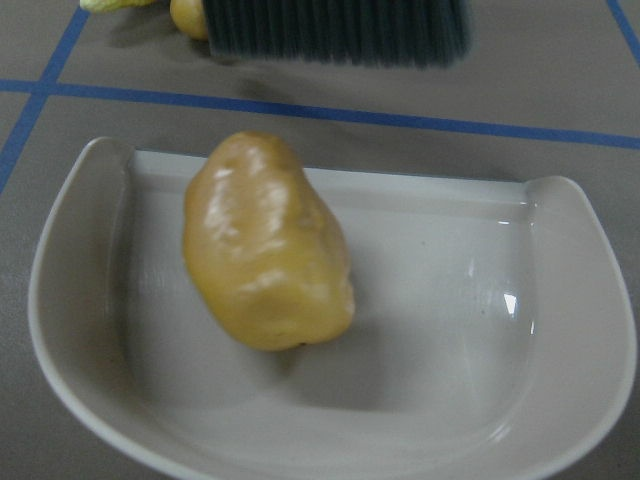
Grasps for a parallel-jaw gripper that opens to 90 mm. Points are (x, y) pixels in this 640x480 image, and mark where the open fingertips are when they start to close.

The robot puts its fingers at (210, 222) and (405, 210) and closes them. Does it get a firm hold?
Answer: No

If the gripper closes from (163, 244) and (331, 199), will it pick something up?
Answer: Yes

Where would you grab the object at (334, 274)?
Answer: [[161, 251], [369, 245]]

